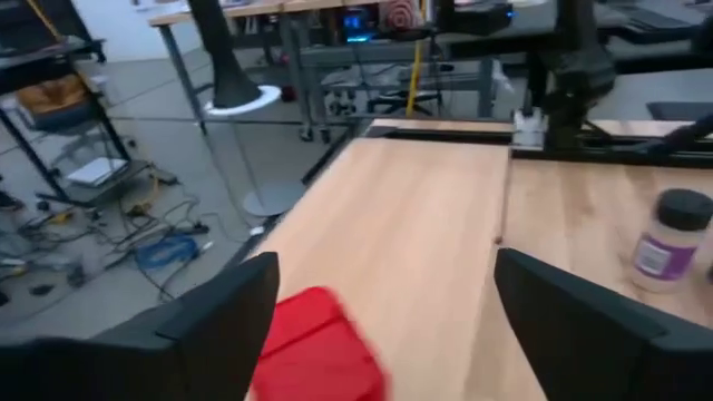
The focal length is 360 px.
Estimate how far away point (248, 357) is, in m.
0.083
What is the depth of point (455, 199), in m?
0.348
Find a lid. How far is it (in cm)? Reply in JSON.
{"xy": [684, 207], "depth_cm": 34.7}
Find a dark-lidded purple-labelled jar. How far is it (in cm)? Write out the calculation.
Location: (672, 238)
Opposite edges: (648, 290), (693, 191)
Apparent span = √((693 - 648)² + (290 - 191)²) = 109 px
Real span ≈ 11.7 cm
Depth = focal length · real span / apparent span = 360 · 11.7 / 109 = 38.6 cm
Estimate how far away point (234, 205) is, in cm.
233.2
